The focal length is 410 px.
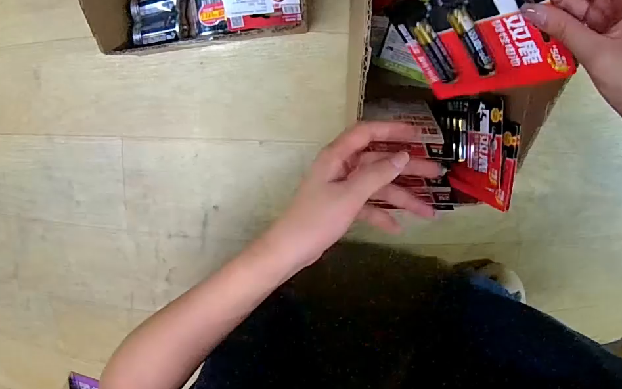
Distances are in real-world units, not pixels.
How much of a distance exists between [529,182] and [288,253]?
1.191 ft

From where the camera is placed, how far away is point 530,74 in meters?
0.226

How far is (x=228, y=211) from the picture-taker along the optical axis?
493 mm

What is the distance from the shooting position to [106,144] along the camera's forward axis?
0.462 m

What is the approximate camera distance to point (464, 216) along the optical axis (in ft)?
1.545

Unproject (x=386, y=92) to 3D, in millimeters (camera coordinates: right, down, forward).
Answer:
(82, -111, 427)

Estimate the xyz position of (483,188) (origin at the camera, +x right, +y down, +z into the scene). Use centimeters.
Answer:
(17.1, -0.4, 37.7)

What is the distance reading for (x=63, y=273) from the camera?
0.516 meters

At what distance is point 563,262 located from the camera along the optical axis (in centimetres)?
52.4

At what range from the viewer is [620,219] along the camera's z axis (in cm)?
50.7

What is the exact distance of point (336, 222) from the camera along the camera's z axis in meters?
0.254

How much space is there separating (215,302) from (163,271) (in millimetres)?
269

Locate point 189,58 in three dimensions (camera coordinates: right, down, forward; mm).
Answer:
(-141, -153, 431)

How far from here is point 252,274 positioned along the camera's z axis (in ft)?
0.853
